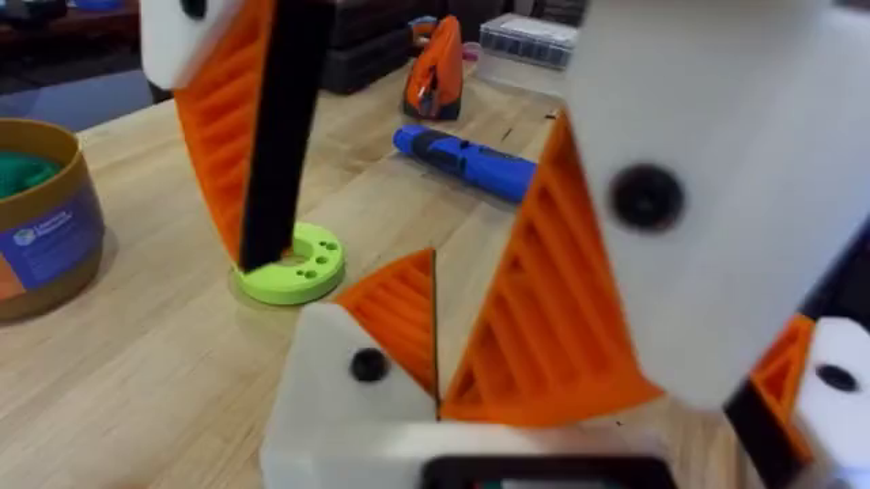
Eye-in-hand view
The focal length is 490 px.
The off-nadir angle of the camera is 53°.
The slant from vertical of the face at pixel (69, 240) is 5°.
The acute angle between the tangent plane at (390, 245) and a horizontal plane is 0°.
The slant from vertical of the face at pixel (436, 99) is 7°.
